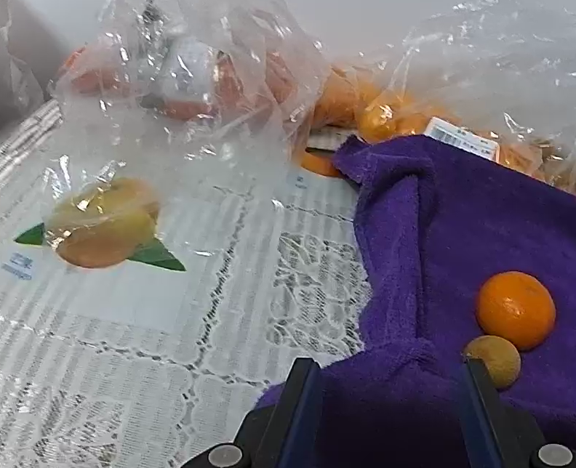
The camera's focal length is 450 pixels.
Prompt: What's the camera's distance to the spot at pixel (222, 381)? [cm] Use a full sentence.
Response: Measured from the camera, the spot at pixel (222, 381) is 16.2 centimeters away.

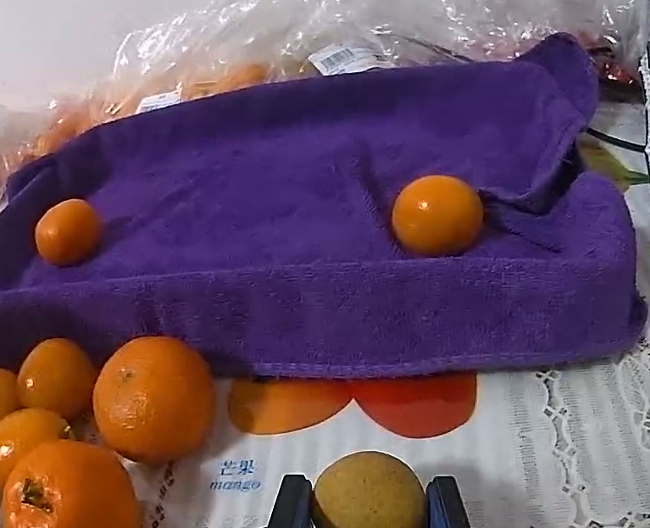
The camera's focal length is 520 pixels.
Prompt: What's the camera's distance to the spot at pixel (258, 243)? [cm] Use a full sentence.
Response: Measured from the camera, the spot at pixel (258, 243) is 23.8 centimeters away.

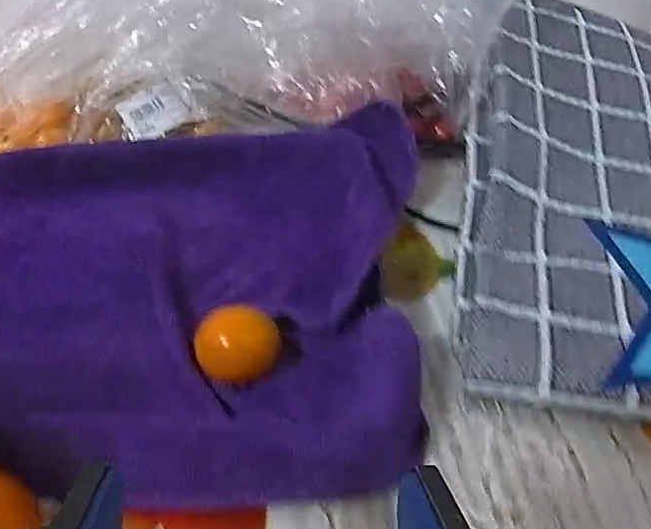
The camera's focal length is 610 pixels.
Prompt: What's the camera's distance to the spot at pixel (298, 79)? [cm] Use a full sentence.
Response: Measured from the camera, the spot at pixel (298, 79) is 39.0 centimeters away.

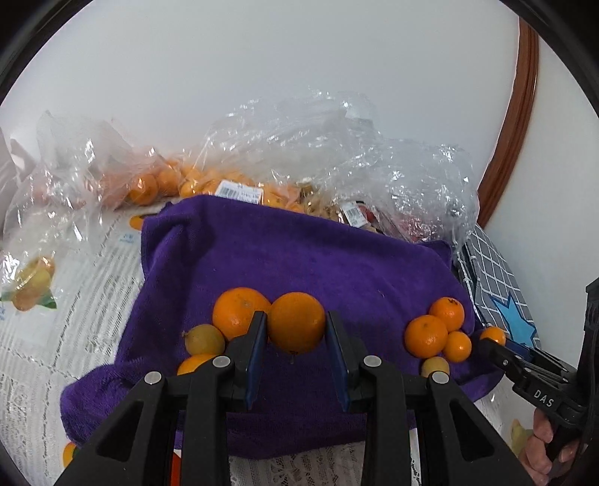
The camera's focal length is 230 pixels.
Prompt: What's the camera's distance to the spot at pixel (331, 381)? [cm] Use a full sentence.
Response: Measured from the camera, the spot at pixel (331, 381) is 14.4 centimeters away.

